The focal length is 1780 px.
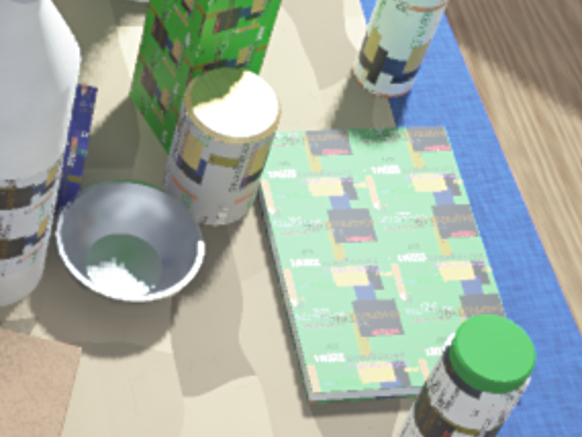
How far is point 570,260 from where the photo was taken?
2.508 metres

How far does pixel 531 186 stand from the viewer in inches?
101.38

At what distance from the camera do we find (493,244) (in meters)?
1.449

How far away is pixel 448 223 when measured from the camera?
1429 millimetres

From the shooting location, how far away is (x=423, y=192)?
1443mm

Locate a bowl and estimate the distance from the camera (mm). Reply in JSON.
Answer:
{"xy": [129, 241], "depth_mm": 1366}
